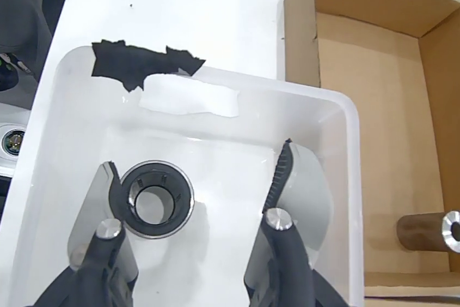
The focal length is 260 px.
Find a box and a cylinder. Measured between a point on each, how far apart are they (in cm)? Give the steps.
Box: at (432, 74), depth ≈ 32.0 cm
Cylinder: at (439, 230), depth ≈ 22.8 cm
Gap in the image plane ≈ 19.3 cm
Depth gap = 32.0 − 22.8 = 9.2 cm
Distance = √(gap in the image plane² + depth gap²) = √(19.3² + 9.2²) = 21.4 cm
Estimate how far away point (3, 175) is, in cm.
43.5
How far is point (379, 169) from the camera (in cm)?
28.5
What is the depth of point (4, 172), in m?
0.433
